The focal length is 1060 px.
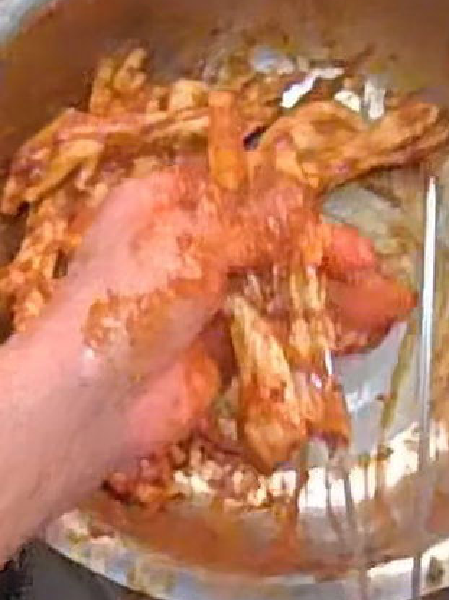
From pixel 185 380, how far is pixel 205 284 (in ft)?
0.118

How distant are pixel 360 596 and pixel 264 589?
40mm

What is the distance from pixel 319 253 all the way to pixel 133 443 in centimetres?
9.8

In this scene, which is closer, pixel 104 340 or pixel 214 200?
pixel 104 340

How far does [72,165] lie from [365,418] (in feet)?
0.663

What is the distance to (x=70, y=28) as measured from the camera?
0.547m

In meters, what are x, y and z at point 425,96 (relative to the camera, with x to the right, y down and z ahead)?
(0.109, -0.110, 0.592)

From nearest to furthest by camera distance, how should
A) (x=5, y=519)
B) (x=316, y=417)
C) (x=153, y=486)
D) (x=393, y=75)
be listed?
(x=5, y=519), (x=316, y=417), (x=153, y=486), (x=393, y=75)

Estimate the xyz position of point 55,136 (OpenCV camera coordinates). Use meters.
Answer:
(-0.086, -0.083, 0.552)

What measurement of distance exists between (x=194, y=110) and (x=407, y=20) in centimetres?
12.3

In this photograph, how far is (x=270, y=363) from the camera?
0.375m

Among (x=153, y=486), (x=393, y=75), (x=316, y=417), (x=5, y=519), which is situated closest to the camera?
(x=5, y=519)

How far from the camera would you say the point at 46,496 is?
1.090 ft

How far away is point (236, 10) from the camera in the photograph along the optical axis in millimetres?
586

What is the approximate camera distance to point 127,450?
343 mm

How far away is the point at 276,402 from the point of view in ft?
1.195

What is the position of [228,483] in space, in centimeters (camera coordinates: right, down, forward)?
(0.2, 9.5, 54.5)

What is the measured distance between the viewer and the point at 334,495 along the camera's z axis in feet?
1.759

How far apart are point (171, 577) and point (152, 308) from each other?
0.157 m

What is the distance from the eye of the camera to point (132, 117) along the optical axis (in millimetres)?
565

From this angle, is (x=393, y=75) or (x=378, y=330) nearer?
(x=378, y=330)

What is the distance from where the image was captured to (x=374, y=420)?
55.9 cm

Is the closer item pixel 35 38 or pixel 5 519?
pixel 5 519
